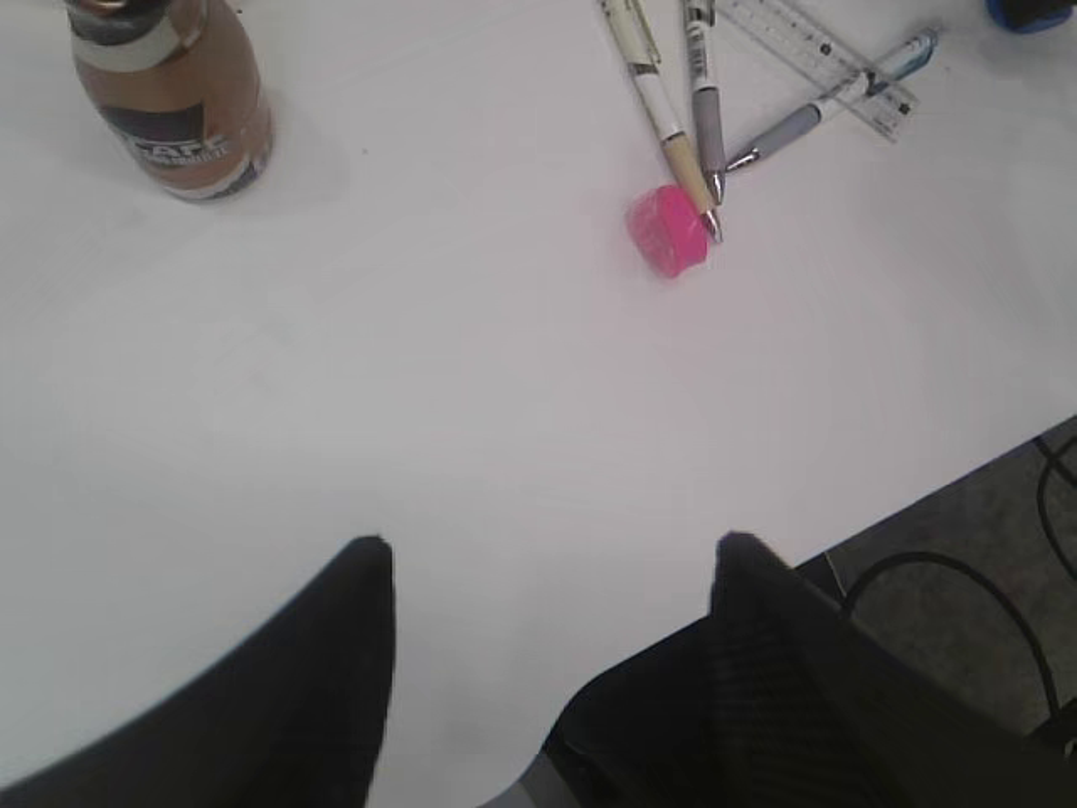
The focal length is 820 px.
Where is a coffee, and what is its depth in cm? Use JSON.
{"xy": [169, 93], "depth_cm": 26.4}
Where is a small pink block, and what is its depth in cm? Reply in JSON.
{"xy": [667, 228], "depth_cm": 36.0}
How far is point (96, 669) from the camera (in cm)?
32.9
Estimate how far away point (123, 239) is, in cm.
34.7
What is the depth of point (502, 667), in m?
0.36
